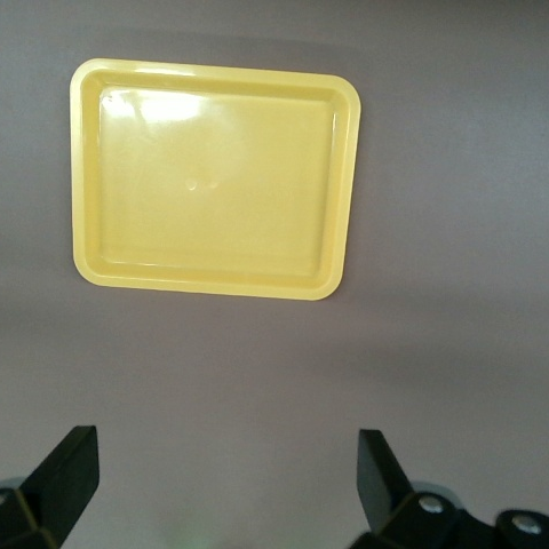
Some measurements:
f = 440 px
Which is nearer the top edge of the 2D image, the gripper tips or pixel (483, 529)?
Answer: the gripper tips
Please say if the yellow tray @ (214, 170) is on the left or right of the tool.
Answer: left
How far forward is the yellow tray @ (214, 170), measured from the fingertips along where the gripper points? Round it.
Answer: approx. 16 in
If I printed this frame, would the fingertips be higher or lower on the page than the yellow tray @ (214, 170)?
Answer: lower
